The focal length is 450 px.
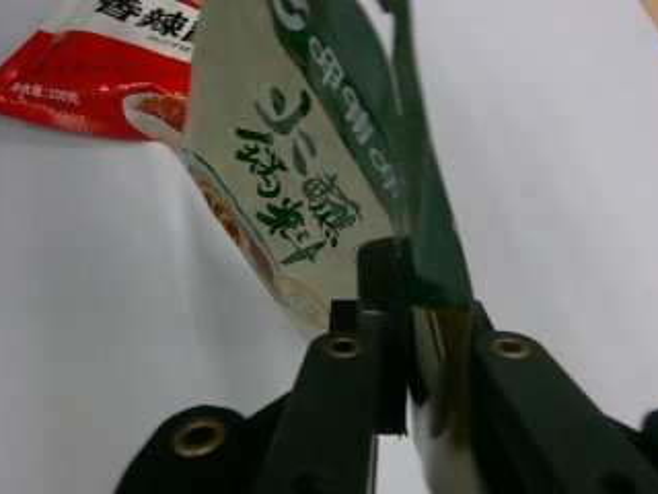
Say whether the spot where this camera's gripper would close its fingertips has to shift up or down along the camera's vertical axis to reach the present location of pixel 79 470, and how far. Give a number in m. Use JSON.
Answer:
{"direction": "down", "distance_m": 0.091}

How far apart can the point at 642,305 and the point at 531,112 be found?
5.81 inches

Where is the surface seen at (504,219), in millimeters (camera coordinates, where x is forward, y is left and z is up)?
(270, -109, 17)

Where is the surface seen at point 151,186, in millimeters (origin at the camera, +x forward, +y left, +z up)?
(257, 98, 34)

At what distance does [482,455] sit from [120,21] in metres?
0.32

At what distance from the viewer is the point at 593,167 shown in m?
0.29

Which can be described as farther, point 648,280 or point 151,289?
point 648,280

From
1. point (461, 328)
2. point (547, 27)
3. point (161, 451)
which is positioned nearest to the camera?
point (161, 451)

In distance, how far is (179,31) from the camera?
0.29 metres

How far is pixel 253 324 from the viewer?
23.3 centimetres

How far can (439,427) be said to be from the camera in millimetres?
74

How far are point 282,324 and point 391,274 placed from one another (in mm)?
155

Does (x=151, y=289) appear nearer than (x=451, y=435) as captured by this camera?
No

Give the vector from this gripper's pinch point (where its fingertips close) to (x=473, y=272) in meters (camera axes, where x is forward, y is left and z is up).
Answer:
(0.143, -0.067, -0.009)

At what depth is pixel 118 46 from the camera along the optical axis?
26.9cm

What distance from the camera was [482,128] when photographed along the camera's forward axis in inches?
11.61

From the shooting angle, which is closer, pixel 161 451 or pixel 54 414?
pixel 161 451

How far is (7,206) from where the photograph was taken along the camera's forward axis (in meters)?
0.24

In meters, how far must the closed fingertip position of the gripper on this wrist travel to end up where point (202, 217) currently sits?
0.17

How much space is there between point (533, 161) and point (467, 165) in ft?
0.16

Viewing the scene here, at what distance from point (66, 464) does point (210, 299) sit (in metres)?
0.09

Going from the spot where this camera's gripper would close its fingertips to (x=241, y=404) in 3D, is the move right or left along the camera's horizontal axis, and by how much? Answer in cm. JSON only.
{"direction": "left", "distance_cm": 5.9}

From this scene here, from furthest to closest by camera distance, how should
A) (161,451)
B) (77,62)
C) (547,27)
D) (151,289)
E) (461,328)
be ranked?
(547,27)
(77,62)
(151,289)
(461,328)
(161,451)

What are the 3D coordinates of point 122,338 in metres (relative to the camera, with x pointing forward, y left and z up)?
(0.225, 0.100, -0.045)

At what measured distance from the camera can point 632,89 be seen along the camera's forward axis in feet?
1.06

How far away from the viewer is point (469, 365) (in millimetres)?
68
